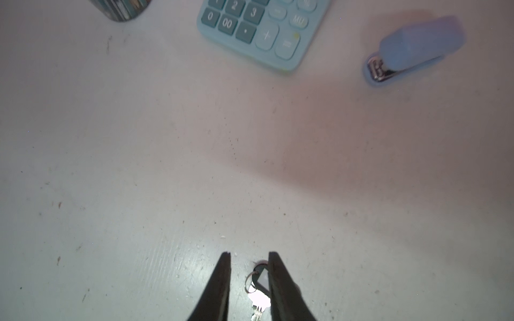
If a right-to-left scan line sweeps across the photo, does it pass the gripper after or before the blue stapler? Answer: after
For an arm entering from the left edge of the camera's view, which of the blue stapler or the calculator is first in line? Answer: the calculator
